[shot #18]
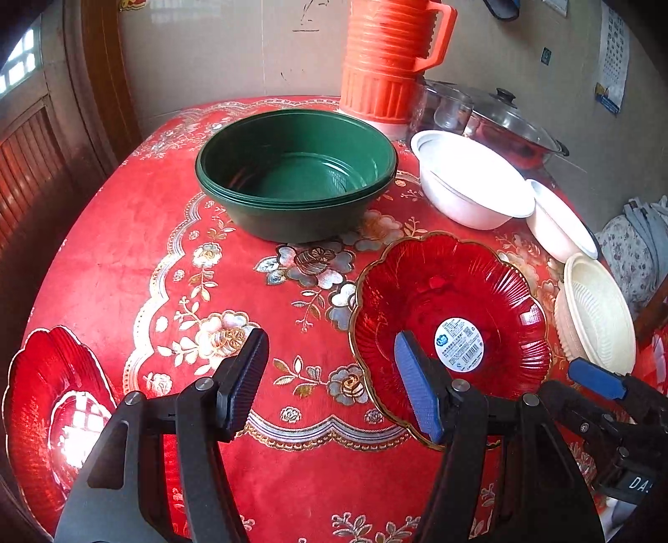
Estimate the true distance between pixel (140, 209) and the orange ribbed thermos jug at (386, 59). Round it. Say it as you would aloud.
Thirty-six centimetres.
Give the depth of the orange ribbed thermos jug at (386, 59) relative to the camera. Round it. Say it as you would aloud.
Twenty-four centimetres.
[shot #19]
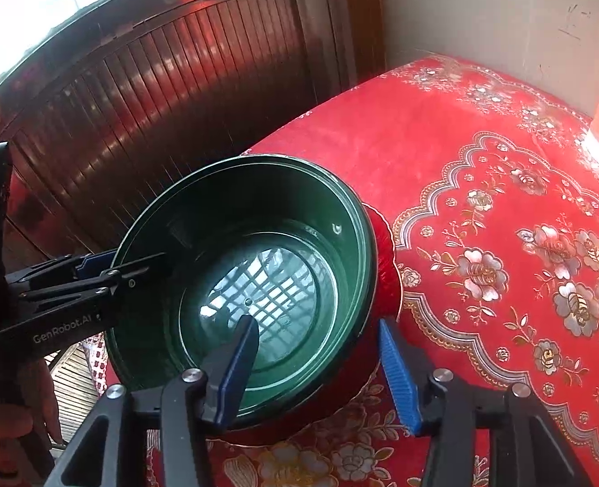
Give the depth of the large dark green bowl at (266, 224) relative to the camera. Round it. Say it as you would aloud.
Twenty-two centimetres.
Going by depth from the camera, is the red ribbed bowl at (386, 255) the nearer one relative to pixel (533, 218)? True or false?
True.
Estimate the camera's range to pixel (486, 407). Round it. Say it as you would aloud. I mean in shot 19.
Six centimetres.
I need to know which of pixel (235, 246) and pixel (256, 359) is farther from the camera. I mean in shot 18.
Pixel (235, 246).
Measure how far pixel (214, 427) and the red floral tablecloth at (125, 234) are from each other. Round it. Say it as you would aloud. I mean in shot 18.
Twenty-six centimetres.
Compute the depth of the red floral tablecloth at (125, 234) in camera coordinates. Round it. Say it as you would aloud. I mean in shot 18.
Twenty-two centimetres.
